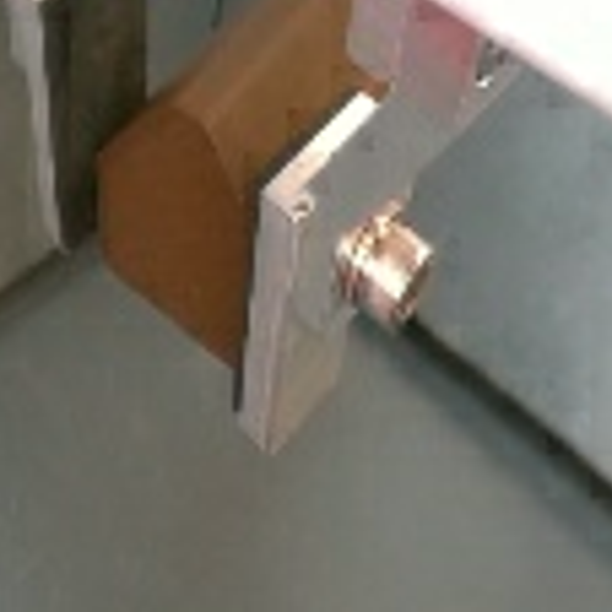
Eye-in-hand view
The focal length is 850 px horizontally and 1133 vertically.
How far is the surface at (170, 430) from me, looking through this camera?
About 26.5 centimetres.
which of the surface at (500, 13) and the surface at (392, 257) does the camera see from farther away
The surface at (392, 257).
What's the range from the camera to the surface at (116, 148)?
About 14.0 centimetres.
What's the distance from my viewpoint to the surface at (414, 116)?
About 11.0 centimetres.
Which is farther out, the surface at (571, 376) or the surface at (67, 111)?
The surface at (571, 376).
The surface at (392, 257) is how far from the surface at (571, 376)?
About 18.2 centimetres.
